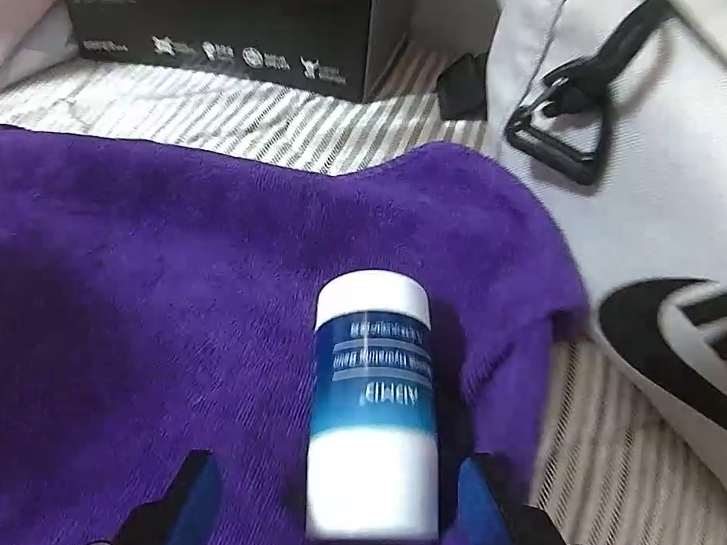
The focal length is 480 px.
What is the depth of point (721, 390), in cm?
11.8
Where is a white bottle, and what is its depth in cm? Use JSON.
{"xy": [371, 484], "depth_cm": 11.2}
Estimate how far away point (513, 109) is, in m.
0.142
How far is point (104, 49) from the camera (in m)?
0.252
